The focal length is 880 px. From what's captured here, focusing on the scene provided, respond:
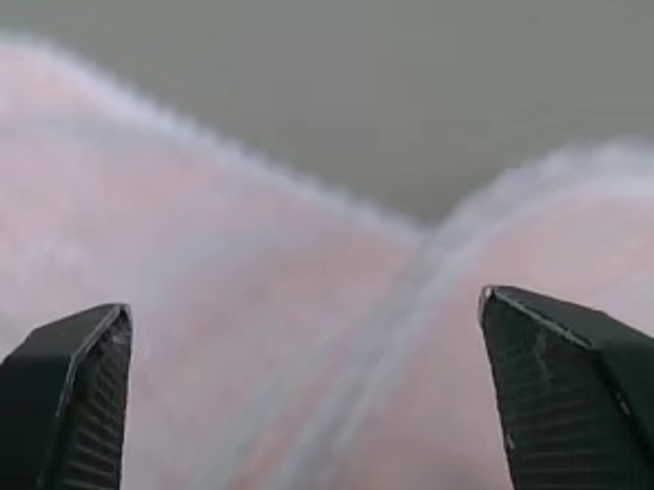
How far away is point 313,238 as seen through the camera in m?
0.239

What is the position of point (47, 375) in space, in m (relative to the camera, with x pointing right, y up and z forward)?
(-0.024, -0.011, 0.074)

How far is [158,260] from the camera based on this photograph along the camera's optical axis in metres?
0.239

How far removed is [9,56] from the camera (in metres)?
0.331

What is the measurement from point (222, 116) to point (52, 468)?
0.770ft

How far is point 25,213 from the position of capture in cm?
26.1

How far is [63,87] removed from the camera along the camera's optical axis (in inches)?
12.23

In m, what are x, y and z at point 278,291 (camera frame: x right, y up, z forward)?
(-0.013, -0.012, 0.224)

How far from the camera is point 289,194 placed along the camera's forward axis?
0.835 ft

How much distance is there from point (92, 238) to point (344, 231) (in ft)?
0.239

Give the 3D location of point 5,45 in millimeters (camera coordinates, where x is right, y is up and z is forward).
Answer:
(-129, 80, 341)

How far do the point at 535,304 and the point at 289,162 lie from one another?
0.576 feet

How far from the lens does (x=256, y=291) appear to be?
22.5 cm

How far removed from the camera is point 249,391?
0.196 meters

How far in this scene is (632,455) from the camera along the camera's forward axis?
70 mm
